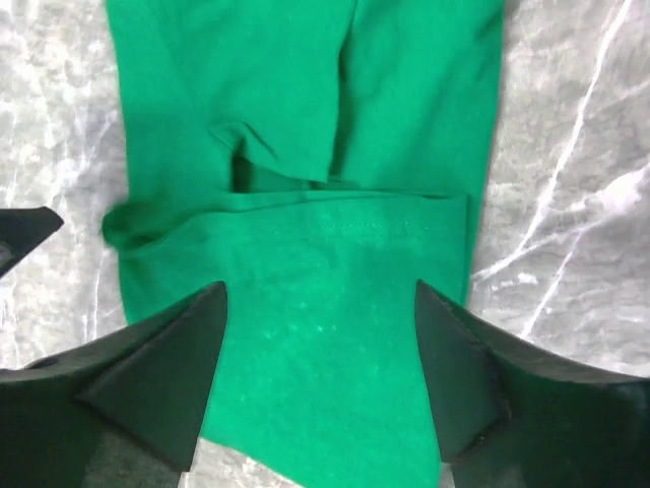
depth offset the spot at pixel (101, 19) relative to the spot at pixel (394, 293)	52 millimeters
front-most of the spot at pixel (515, 224), the spot at pixel (340, 327)	The spot at pixel (515, 224)
distant one of the spot at pixel (553, 32), the spot at pixel (213, 17)	The spot at pixel (213, 17)
distance from camera to the spot at pixel (381, 146)	201 millimeters
range the spot at pixel (340, 327) to the spot at pixel (394, 293)	38 millimeters
